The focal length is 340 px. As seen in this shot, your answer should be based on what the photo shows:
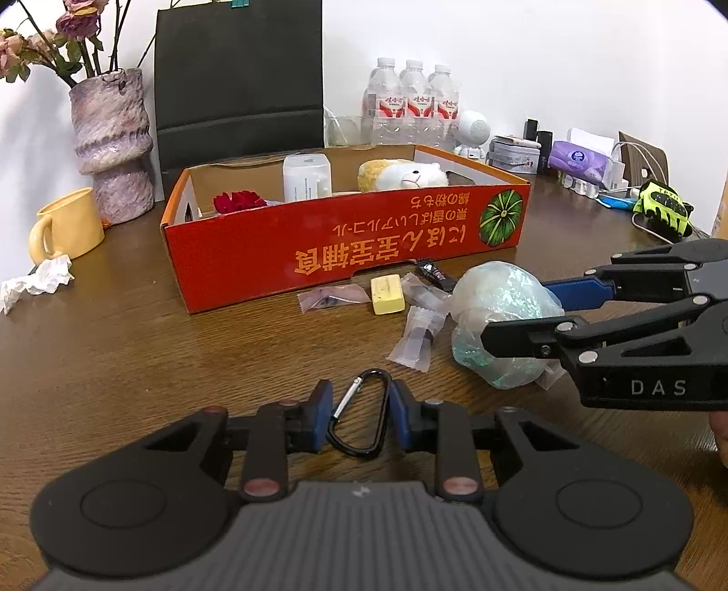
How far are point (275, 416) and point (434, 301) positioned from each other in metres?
0.172

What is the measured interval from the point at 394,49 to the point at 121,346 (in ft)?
2.220

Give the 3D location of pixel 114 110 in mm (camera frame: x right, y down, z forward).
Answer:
(-354, -278, 329)

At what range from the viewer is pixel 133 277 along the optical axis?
28.8 cm

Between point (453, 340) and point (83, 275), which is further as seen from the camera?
point (83, 275)

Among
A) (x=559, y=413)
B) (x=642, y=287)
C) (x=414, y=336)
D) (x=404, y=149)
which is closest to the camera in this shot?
(x=642, y=287)

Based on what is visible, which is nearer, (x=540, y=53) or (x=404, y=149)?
(x=404, y=149)

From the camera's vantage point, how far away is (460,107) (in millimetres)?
657

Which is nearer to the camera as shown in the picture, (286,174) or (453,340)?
(453,340)

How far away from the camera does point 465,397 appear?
0.579ft

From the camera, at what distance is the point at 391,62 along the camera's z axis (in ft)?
1.699

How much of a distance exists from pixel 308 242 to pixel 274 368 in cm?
9.6

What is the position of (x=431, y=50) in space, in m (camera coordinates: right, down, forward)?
(0.144, -0.533, 0.559)

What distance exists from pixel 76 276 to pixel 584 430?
493mm

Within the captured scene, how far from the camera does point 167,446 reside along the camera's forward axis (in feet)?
0.244

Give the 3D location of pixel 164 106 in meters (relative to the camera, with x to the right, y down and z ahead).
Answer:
(-0.285, -0.286, 0.368)

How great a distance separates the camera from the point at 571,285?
0.165 m

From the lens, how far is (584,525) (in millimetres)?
41

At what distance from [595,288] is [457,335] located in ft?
0.275

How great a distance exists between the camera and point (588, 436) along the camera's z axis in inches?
5.78

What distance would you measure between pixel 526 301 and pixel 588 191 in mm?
634

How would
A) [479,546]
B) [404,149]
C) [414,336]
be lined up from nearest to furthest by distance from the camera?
[479,546]
[414,336]
[404,149]

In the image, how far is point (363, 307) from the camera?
24.5 centimetres
